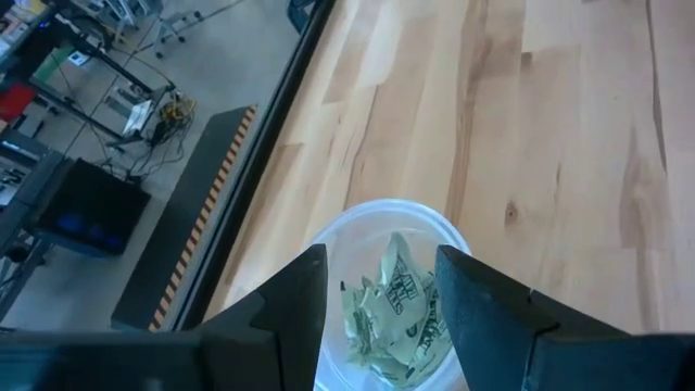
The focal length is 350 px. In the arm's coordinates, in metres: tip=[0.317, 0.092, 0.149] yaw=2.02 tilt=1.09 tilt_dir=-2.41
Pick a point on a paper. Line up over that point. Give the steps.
Paper: pixel (399, 341)
Spot straight below the gripper: (484, 363)
Offset right in the image ~ -0.035 m
Offset up in the image ~ 0.004 m
Image right, in the arm's axes = (cos(yaw), sin(yaw)) = (cos(2.02), sin(2.02)) = (-0.434, 0.901)
Image up, in the arm's axes = (-sin(yaw), cos(yaw)) = (-0.901, -0.434)
Move = offset right * image right + offset up * image up = -0.035 * (-0.434, 0.901) + 0.004 * (-0.901, -0.434) = (0.012, -0.033) m
Goal = tip + move = (0.317, 0.092) + (0.012, -0.033) = (0.329, 0.059) m
Length of the move = sqrt(0.012**2 + (-0.033)**2) = 0.035 m
Already lined up (within 0.02 m)? 0.035 >= 0.02, so no
